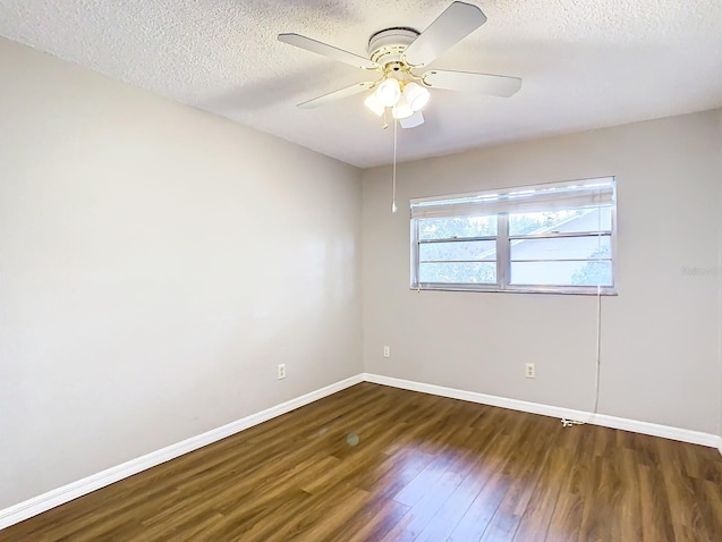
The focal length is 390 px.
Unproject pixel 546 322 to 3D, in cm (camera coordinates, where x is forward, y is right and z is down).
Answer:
(331, 158, 44)

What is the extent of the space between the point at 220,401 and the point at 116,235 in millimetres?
1370

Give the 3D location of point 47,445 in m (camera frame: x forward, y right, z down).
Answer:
(2.02, -1.63, 0.90)

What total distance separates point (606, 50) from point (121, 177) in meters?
2.76

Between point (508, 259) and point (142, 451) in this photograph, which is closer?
point (142, 451)

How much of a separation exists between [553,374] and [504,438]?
791 mm

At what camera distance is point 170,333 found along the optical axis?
101 inches

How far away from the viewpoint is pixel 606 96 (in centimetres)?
252

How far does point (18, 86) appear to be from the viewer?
1.93m

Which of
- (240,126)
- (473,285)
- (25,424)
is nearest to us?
(25,424)

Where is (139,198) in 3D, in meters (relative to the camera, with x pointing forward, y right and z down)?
(2.41, -1.37, -0.45)

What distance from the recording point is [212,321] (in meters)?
2.83

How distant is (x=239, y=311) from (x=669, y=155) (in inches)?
134

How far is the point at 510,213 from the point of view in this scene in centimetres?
351

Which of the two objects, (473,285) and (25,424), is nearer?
(25,424)

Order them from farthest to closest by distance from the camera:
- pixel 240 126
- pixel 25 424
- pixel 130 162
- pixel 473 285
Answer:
pixel 473 285
pixel 240 126
pixel 130 162
pixel 25 424

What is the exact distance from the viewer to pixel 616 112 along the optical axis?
2775 mm

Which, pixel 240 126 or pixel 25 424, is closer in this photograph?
pixel 25 424

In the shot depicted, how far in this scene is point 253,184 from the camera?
3132 mm

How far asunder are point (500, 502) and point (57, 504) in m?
2.33

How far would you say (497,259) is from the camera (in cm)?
360

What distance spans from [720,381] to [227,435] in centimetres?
351

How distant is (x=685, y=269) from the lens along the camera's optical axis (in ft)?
9.17
